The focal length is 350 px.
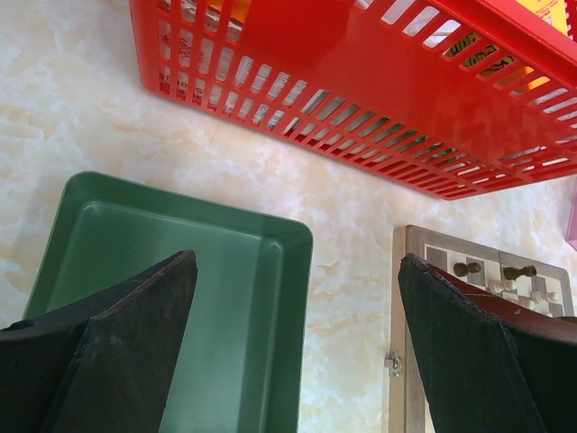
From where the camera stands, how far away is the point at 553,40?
0.183 metres

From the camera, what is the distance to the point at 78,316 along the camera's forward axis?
8.1 centimetres

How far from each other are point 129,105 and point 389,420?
385 millimetres

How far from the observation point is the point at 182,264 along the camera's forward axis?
134mm

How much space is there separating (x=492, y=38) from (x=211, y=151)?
24.2cm

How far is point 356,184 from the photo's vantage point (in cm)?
40.1

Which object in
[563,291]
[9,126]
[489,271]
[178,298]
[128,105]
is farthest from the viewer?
[563,291]

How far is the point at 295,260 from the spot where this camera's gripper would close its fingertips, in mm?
165

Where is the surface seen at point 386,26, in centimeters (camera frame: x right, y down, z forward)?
(5.4, -11.1, 20.3)

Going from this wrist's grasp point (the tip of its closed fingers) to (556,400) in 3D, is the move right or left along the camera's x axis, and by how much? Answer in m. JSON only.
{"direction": "right", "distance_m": 0.044}

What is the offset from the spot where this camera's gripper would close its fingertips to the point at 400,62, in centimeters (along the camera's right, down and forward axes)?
(7.0, -12.0, 8.0)

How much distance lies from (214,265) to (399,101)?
20.4 centimetres

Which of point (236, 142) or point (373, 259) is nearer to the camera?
point (236, 142)

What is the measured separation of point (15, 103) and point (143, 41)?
12.4 centimetres

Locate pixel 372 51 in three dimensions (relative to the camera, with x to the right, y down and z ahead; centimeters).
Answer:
(5.1, -10.6, 22.4)

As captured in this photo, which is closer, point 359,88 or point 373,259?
point 359,88

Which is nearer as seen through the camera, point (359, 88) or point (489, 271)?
point (359, 88)

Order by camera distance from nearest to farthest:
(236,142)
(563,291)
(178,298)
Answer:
(178,298)
(236,142)
(563,291)

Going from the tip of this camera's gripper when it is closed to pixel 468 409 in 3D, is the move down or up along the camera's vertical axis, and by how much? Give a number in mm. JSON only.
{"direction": "down", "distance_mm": 29}

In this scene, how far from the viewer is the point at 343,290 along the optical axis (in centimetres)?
35.9

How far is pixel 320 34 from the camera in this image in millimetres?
217

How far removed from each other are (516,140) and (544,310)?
0.900 ft

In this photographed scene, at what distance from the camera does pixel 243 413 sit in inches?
11.34

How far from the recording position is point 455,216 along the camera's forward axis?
1.497 feet

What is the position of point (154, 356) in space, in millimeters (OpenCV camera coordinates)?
(-43, 44, 109)

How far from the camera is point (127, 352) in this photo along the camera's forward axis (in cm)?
9.2
